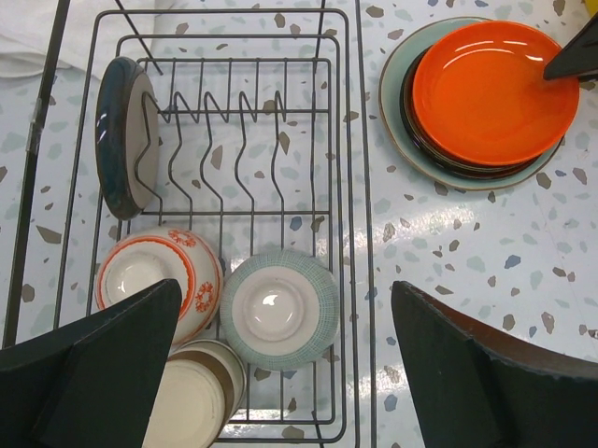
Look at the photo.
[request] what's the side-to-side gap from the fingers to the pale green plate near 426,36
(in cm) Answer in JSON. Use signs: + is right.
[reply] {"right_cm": 14.3}
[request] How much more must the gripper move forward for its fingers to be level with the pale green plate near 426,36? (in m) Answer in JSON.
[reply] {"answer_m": 0.335}
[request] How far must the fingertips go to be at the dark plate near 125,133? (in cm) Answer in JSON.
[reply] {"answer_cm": 20.0}
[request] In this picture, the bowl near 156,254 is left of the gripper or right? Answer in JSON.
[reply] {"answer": "left"}
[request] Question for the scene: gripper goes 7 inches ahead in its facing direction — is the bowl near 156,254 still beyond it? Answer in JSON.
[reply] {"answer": false}
